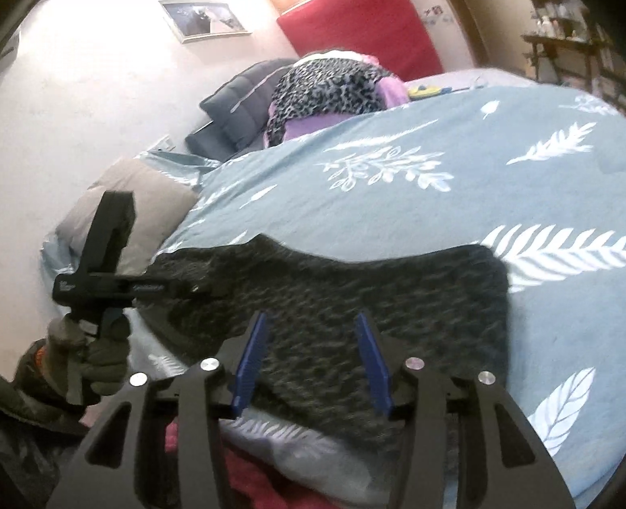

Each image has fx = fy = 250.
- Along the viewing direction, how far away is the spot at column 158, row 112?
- approx. 109.3 centimeters
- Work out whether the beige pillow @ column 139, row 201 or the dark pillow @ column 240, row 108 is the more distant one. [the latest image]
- the dark pillow
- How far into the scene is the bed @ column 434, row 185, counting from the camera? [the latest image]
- approx. 32.4 centimeters
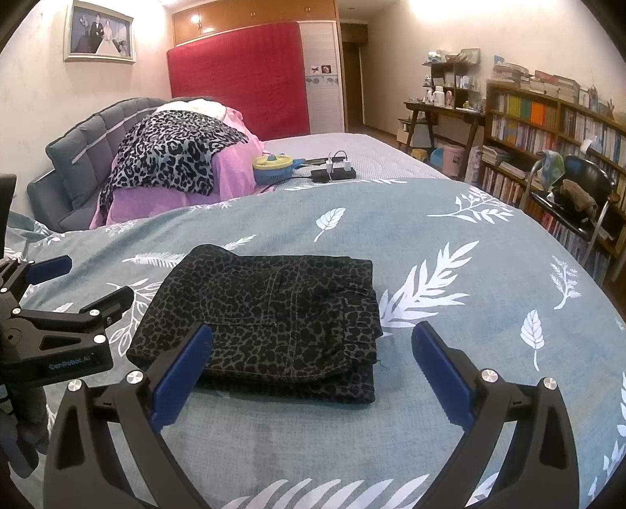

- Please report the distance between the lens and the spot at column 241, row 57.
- approx. 228.8 centimeters
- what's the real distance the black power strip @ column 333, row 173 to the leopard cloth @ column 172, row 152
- approx. 73.5 centimeters
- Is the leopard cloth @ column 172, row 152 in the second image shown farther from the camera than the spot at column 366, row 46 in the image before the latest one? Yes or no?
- no
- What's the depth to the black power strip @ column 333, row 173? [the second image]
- approx. 115.0 centimeters
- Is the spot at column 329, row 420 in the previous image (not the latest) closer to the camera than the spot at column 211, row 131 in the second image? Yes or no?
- yes
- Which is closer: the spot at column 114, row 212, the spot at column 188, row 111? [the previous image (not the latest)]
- the spot at column 114, row 212
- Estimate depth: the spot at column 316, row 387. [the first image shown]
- approx. 15.3 centimeters
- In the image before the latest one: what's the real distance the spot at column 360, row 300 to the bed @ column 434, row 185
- approx. 23.7 centimeters
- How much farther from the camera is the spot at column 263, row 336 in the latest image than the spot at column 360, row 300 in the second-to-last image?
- 6.8 centimeters
